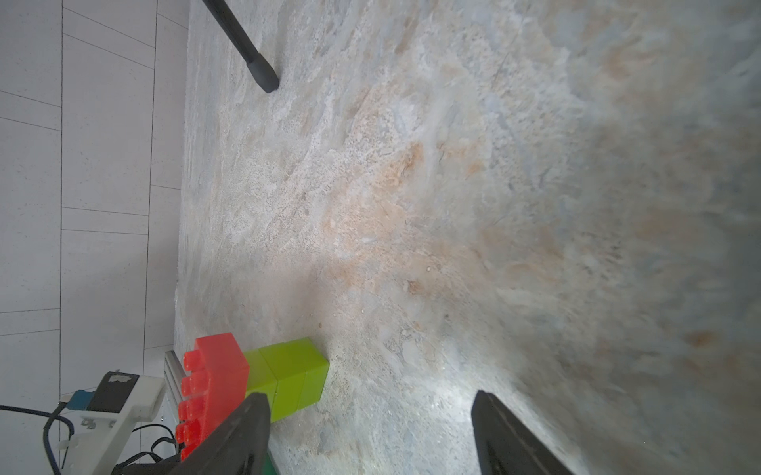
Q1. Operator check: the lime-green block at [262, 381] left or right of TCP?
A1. left

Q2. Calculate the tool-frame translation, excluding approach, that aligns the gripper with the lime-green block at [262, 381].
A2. 0.065 m to the left, 0.050 m down

